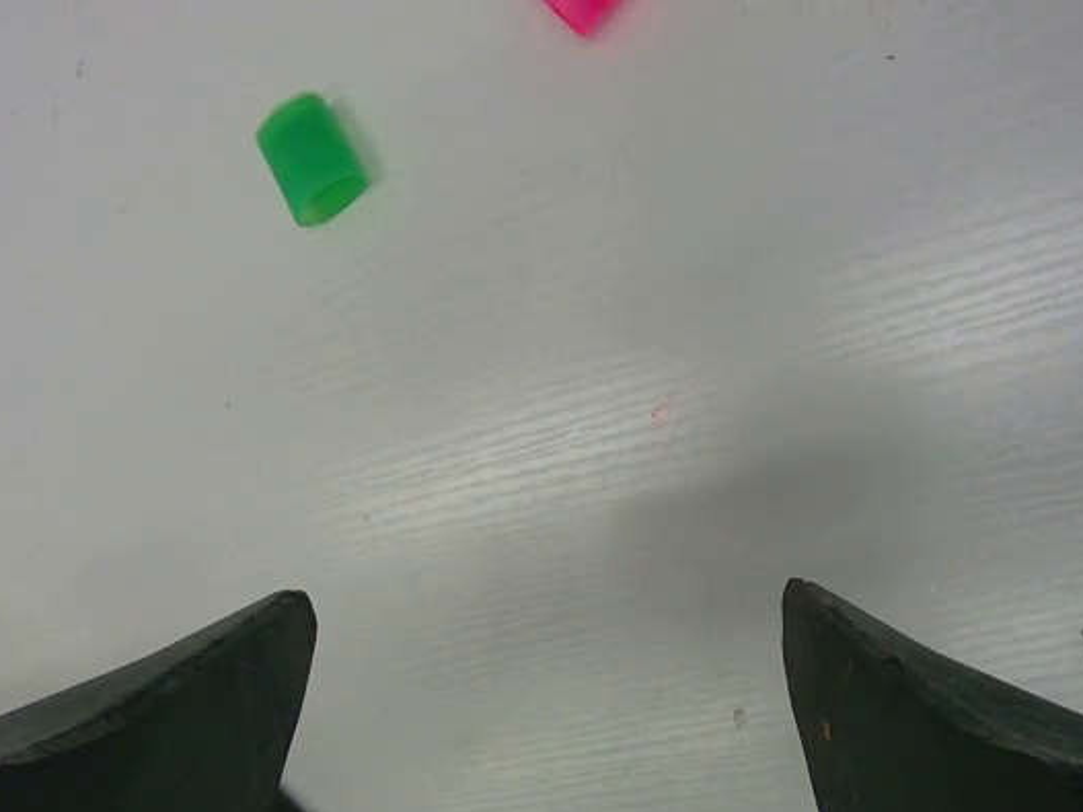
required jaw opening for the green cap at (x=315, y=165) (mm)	25
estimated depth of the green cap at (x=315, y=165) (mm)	243
